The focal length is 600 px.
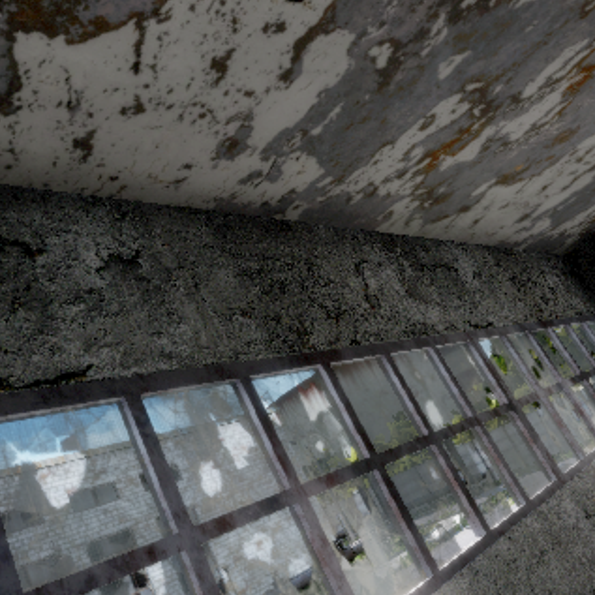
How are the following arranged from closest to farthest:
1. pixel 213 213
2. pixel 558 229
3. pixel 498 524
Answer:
pixel 213 213
pixel 498 524
pixel 558 229

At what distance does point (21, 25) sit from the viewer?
3.55 meters

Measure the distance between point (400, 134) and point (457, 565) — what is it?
4.61 meters

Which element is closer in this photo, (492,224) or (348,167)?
(348,167)

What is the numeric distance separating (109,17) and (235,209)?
3080mm

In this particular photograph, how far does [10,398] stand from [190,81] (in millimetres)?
2764

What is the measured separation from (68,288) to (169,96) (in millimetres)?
1707

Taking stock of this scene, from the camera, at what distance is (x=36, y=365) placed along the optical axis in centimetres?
386

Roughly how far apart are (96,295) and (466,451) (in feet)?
173

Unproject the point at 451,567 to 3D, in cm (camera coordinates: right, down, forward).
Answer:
(144, 263, 598)

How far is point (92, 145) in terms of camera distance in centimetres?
474

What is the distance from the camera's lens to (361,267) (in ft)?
27.4

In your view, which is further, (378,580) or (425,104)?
(378,580)

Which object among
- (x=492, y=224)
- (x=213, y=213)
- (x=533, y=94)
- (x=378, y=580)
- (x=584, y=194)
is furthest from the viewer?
(x=378, y=580)

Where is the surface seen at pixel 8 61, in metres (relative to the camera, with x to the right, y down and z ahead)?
(-1.87, -1.51, 3.69)

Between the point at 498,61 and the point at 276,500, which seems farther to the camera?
the point at 498,61

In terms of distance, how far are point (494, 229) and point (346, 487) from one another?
182ft

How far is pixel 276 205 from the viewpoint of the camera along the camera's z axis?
7170 millimetres

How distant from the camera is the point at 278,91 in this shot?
537cm

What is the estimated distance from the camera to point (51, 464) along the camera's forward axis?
28.0m

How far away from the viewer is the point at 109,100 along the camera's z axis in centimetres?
443

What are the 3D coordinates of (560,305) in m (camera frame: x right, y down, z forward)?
(5.60, 0.23, 14.30)

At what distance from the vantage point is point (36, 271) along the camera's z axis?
4.32 meters
